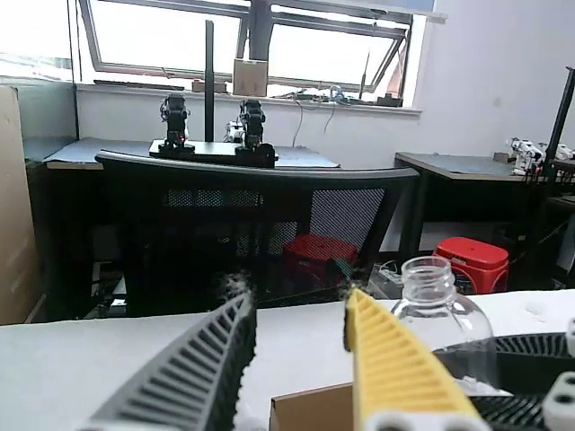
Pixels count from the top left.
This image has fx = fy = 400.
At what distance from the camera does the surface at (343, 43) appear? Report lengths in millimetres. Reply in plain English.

From the lens, the surface at (343, 43) is about 2493 millimetres away.

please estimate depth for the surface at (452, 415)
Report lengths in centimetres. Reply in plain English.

The surface at (452, 415) lies at roughly 8.3 centimetres from the camera.

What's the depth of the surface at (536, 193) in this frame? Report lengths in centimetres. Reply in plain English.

Relative to the camera, the surface at (536, 193) sits at a depth of 240.0 centimetres.

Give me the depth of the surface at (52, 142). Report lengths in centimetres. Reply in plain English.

From the viewpoint of this photo, the surface at (52, 142) is 187.8 centimetres away.

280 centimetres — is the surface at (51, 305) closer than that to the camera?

Yes.

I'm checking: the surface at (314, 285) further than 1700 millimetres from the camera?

No.

